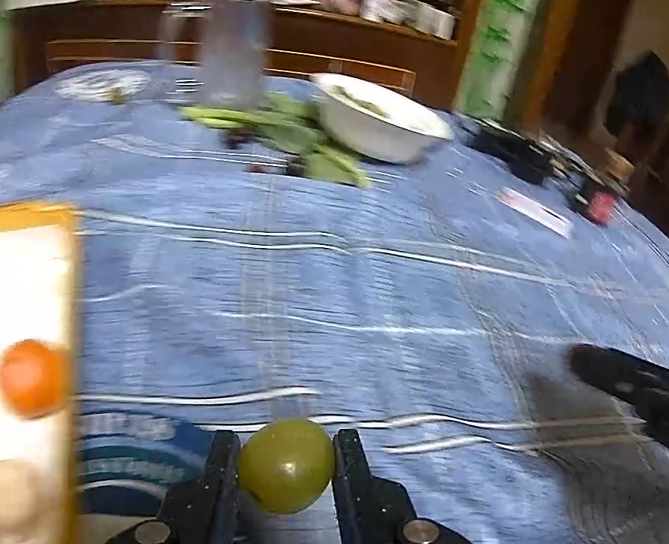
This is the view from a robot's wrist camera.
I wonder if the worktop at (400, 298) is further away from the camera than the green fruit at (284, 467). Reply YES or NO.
YES

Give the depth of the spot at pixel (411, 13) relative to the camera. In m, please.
1.068 m

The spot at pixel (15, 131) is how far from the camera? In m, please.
0.384 m

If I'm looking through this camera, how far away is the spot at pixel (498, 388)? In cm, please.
25.2 cm

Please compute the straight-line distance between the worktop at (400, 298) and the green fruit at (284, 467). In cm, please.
20.4 cm

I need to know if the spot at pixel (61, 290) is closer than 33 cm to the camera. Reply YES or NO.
YES

